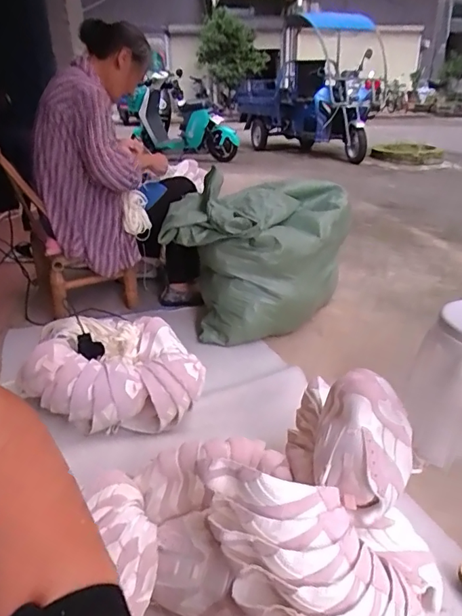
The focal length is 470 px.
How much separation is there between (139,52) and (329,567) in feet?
4.612

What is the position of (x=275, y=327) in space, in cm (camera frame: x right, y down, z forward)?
(14.3, 6.4, 152.7)

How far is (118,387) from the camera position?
106.6 centimetres

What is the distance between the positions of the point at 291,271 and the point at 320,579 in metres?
0.915

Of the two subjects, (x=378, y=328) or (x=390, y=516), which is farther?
(x=378, y=328)

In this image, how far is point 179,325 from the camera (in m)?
1.525

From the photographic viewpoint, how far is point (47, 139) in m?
1.353

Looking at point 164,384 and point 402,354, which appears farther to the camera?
point 402,354

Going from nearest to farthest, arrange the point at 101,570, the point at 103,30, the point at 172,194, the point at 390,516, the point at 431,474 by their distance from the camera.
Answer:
the point at 101,570
the point at 390,516
the point at 431,474
the point at 103,30
the point at 172,194

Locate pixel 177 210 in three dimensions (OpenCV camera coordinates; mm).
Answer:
(-154, -281, 1373)

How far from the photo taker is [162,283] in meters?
1.904

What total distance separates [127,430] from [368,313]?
99.8 centimetres

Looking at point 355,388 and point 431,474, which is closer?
point 355,388

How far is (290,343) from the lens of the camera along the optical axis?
5.305 ft

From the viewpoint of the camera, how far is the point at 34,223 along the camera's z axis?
1.593 meters

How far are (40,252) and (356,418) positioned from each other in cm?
137.6

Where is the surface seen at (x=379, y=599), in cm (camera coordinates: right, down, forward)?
(18.5, 36.4, 59.3)

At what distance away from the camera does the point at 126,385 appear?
1.060 metres

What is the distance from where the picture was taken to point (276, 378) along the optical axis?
1.277 metres

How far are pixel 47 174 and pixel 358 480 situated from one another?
117.9cm

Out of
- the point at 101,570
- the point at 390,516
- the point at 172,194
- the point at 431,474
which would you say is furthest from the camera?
the point at 172,194

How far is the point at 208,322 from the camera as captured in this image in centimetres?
151.3

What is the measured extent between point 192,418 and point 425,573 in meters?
0.610
